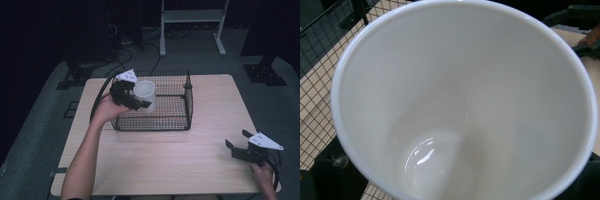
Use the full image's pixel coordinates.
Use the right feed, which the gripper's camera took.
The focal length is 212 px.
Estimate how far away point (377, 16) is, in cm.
51.8
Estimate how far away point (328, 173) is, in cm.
6.7
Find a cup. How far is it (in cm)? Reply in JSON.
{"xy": [465, 106], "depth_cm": 10.8}
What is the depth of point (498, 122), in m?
0.093
